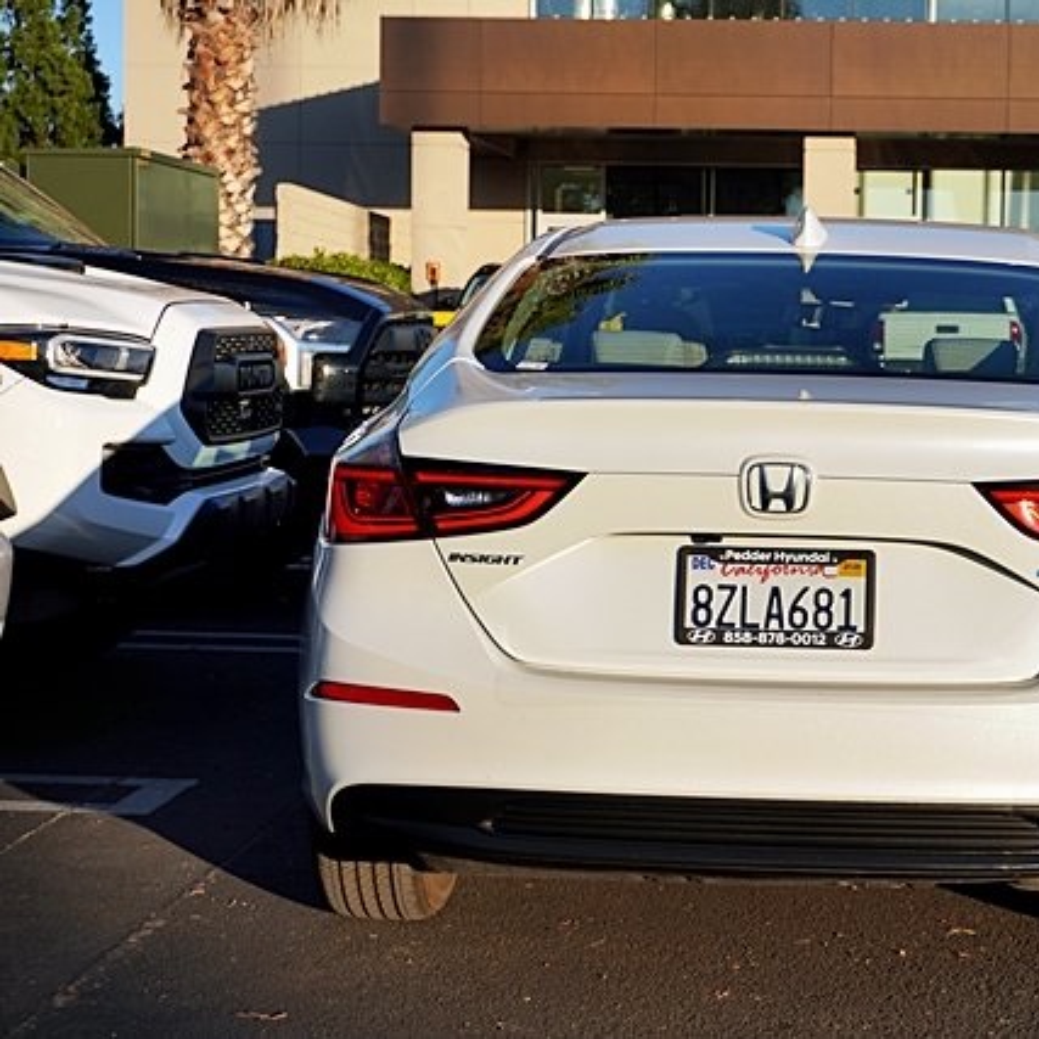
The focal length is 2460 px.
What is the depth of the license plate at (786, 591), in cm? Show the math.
Opposite edges: (674, 595), (874, 601)
Real size ≈ 31.0 cm
Size in pixels = √((874 - 674)² + (601 - 595)²) = 200 px
Depth = focal length × real size / size in pixels = 2460 × 31.0 / 200 = 381.3 cm
